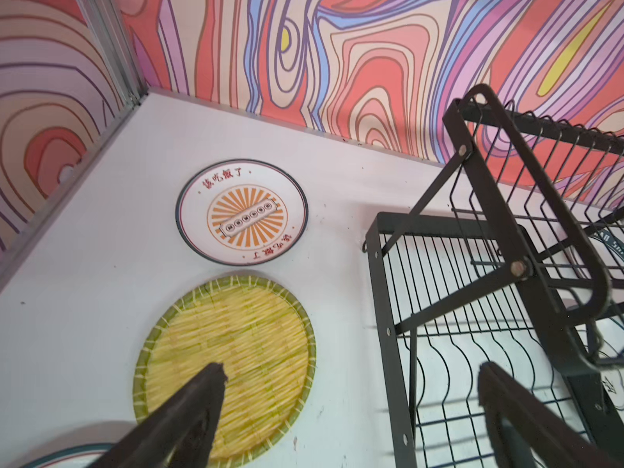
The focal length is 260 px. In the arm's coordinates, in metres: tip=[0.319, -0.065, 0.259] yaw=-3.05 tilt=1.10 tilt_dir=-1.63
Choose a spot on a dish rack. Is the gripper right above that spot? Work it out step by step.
Dish rack: pixel (531, 281)
Spot straight below the gripper: (285, 413)
Gap right in the picture ≈ 0.112 m
Gap up in the picture ≈ 0.051 m
Picture right, in the arm's axes = (cos(yaw), sin(yaw)) = (cos(-3.05), sin(-3.05)) = (-0.996, -0.091)
Picture up, in the arm's axes = (-sin(yaw), cos(yaw)) = (0.091, -0.996)
Move = gap right * picture right + gap up * picture up = 0.112 * (-0.996, -0.091) + 0.051 * (0.091, -0.996) = (-0.107, -0.061) m
New position = tip + move = (0.319, -0.065) + (-0.107, -0.061) = (0.212, -0.126) m
Length of the move = sqrt((-0.107)^2 + (-0.061)^2) = 0.123 m
Lined up (within 0.02 m)? 0.123 >= 0.02, so no
